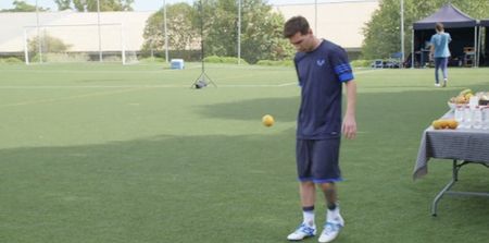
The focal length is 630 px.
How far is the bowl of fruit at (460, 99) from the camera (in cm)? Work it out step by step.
Opposite edges: (449, 107), (473, 91)
Real size: about 25.9 cm
Size in pixels = sqrt((473 - 449)^2 + (107 - 91)^2) = 29 px
Depth = focal length * real size / size in pixels = 630 * 25.9 / 29 = 562.7 cm
